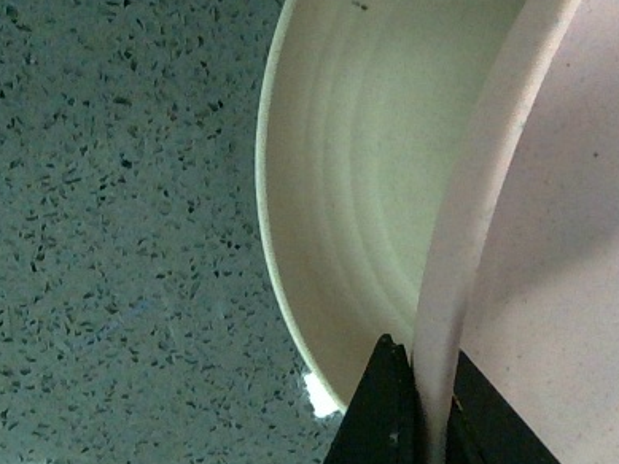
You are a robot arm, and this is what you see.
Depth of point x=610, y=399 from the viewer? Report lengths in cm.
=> The camera is 12.8 centimetres from point x=610, y=399.
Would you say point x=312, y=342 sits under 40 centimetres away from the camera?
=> yes
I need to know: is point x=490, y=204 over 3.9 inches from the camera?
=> no
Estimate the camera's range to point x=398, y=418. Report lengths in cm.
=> Point x=398, y=418 sits about 7.8 centimetres away.
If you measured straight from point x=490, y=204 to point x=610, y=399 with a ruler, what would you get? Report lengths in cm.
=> Looks like 7.7 centimetres.
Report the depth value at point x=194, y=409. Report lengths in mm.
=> Around 191 millimetres.
